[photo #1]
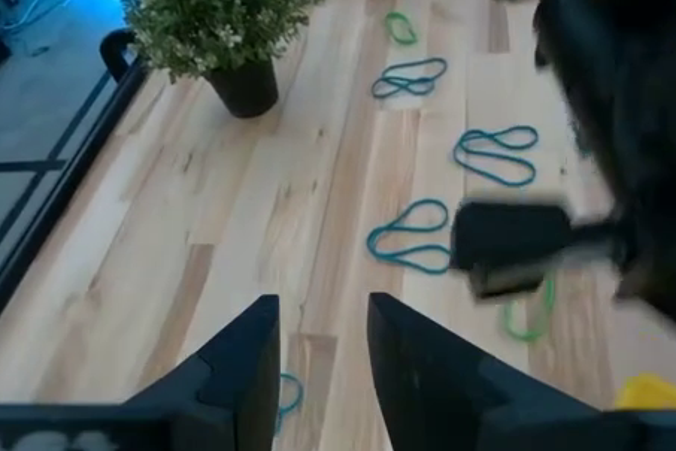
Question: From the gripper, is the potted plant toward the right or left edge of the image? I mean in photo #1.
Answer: left

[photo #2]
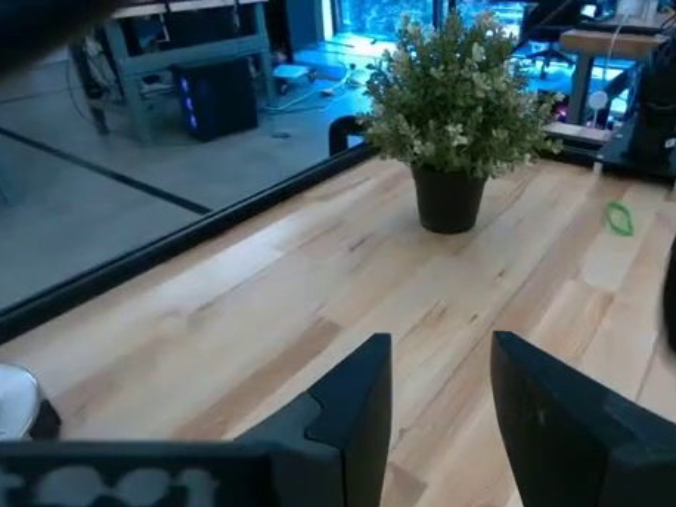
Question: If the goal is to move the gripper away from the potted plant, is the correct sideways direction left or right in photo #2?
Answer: left

